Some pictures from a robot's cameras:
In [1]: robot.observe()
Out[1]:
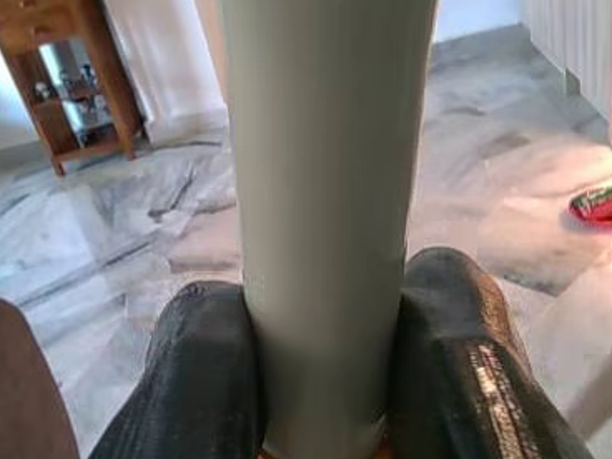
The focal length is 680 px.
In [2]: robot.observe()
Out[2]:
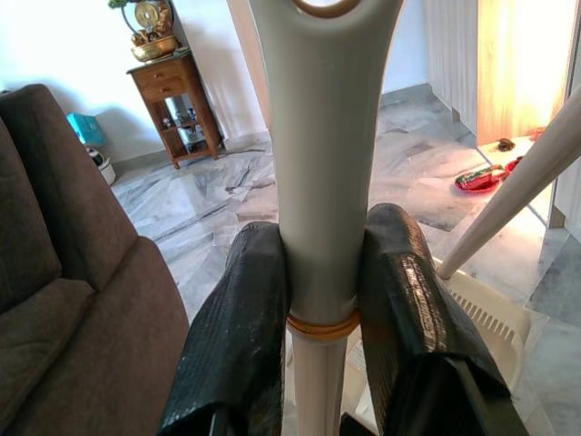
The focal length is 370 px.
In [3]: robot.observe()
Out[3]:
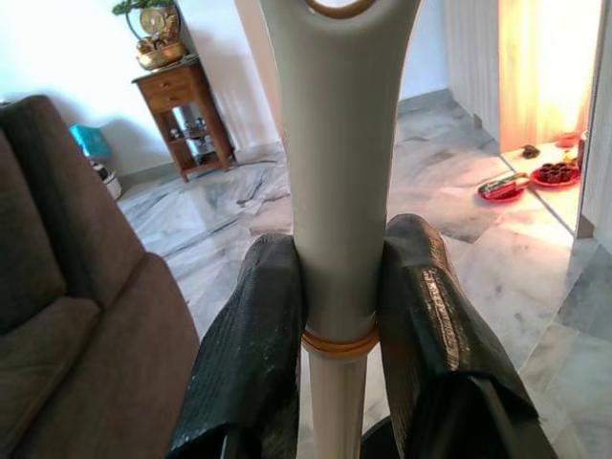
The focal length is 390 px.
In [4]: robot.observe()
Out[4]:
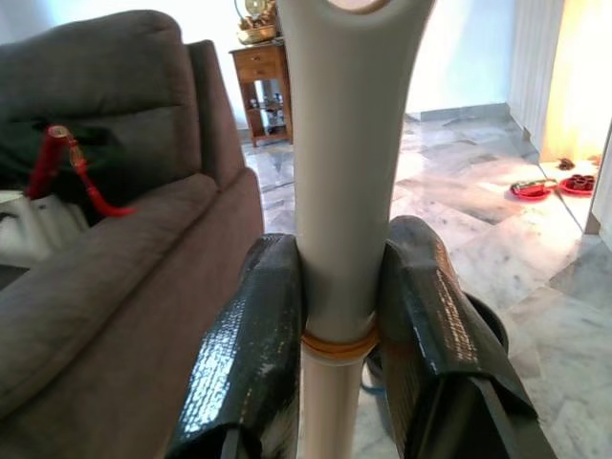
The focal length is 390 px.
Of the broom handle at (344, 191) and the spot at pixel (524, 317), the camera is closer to the broom handle at (344, 191).
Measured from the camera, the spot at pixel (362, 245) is 81 millimetres away.
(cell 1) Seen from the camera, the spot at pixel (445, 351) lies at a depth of 74 millimetres.
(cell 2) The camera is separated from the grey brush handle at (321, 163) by 71 millimetres.
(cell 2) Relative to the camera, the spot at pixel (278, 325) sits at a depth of 63 millimetres.
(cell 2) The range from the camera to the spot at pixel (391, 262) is 73 millimetres.
